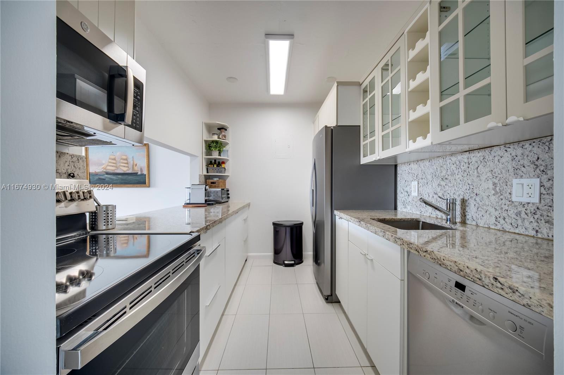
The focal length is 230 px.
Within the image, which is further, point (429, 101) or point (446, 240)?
point (429, 101)

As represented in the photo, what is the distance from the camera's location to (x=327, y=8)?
1.79m

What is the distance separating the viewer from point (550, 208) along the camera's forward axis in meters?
0.95

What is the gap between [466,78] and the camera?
100cm

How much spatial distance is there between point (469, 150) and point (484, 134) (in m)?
0.49

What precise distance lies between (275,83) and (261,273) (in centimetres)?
254

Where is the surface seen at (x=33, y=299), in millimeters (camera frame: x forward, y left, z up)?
(339, 373, -168)

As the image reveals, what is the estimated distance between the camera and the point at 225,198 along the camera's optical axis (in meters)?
3.33

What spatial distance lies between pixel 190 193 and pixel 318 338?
2.16 meters

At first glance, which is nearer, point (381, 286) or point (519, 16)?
point (519, 16)

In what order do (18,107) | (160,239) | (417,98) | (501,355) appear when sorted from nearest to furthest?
1. (18,107)
2. (501,355)
3. (160,239)
4. (417,98)

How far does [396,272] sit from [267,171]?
288 cm

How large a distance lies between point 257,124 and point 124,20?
2444 mm

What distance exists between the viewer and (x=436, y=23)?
45.6 inches

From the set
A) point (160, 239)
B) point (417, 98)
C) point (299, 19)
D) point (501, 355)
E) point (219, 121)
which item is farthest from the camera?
point (219, 121)

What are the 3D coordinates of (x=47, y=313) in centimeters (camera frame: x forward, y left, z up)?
(35, 37, -20)

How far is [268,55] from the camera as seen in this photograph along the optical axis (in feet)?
7.63

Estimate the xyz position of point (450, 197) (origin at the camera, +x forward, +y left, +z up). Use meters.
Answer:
(1.53, -1.14, -0.07)

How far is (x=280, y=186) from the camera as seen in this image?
3.77 meters

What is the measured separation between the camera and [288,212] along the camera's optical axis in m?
3.76

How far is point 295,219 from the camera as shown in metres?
3.76

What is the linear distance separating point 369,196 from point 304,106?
2.15 metres

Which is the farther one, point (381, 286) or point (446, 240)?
point (381, 286)
